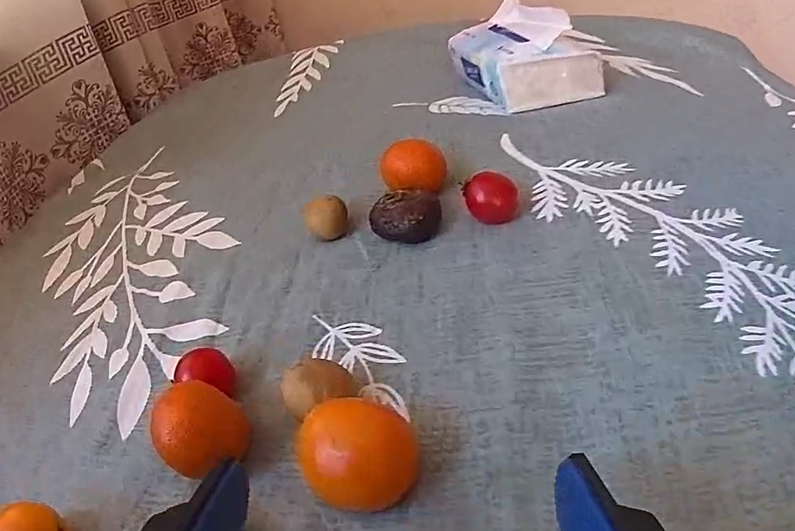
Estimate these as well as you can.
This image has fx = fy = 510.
Tell me if the orange near column 359, row 452 is wider than 0.79 in. Reply YES or NO. YES
Can you tell whether the dark fruit near column 404, row 214 is broader than 0.9 in? Reply YES or NO. YES
What is the direct line distance between the dark fruit near column 404, row 214 and the tissue box near column 524, row 76? roughly 7 in
Which object, the dark fruit near column 404, row 214 or the orange near column 359, row 452, has more distance to the camera? The dark fruit is further.
